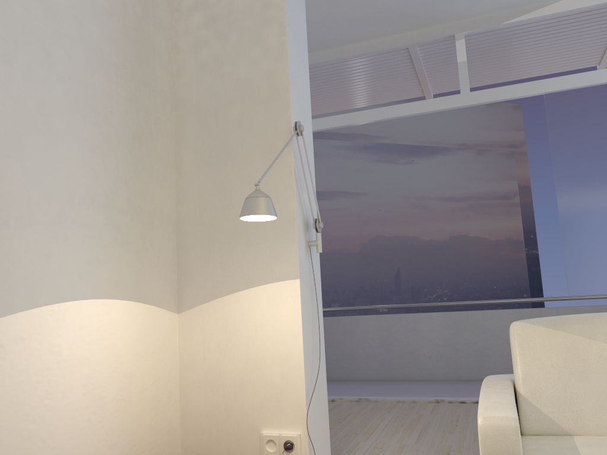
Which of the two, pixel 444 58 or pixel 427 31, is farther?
pixel 444 58

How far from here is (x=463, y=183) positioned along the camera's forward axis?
1095 centimetres

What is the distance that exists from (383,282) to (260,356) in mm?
7513

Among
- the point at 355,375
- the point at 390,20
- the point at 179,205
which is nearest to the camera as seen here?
the point at 179,205

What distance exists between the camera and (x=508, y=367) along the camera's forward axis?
5.64 m

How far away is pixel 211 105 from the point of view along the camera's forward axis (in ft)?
9.60

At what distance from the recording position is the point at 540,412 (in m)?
2.19

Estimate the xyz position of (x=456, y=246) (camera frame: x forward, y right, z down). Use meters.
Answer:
(10.66, 3.11, 0.39)

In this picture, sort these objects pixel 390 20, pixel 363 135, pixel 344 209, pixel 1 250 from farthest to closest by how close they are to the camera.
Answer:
1. pixel 363 135
2. pixel 344 209
3. pixel 390 20
4. pixel 1 250

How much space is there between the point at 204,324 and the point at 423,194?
8402mm

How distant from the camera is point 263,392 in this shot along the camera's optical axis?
2.63 m

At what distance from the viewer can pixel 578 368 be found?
2.19 m

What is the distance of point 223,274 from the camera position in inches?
109

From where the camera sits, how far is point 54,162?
2122 millimetres

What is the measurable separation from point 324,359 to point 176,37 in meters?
2.03

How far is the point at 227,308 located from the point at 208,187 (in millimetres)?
666

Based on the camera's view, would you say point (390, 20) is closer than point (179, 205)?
No

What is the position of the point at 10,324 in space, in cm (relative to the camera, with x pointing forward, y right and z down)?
(186, -104, 34)

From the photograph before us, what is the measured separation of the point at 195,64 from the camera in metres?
2.99

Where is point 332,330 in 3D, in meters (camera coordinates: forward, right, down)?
(6.34, 0.35, 1.24)

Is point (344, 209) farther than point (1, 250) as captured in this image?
Yes

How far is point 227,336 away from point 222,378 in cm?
21

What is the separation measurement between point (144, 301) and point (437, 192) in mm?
8901
